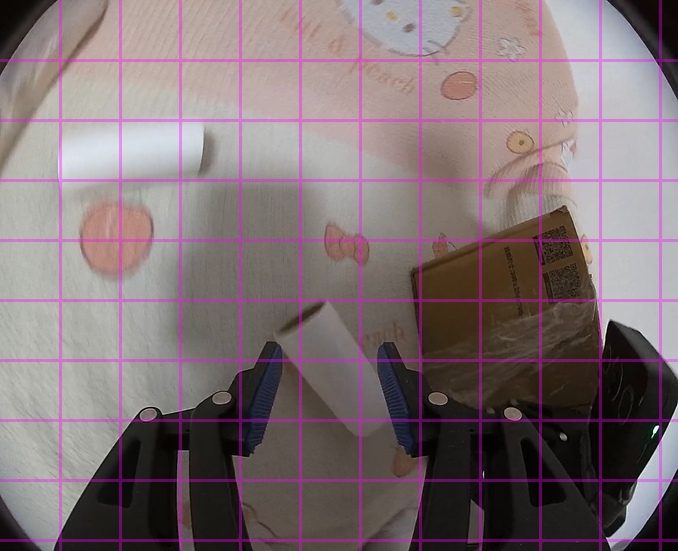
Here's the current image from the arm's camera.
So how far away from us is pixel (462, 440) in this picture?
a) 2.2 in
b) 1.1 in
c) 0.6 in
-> a)
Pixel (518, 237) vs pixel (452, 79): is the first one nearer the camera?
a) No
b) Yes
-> b)
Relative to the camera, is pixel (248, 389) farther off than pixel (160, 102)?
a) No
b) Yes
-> a)
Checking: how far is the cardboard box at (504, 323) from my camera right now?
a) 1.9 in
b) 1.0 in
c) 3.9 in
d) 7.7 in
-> d)
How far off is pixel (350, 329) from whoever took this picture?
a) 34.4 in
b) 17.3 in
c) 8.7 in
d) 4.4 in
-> c)
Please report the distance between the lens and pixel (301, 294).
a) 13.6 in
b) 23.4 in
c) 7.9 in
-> c)
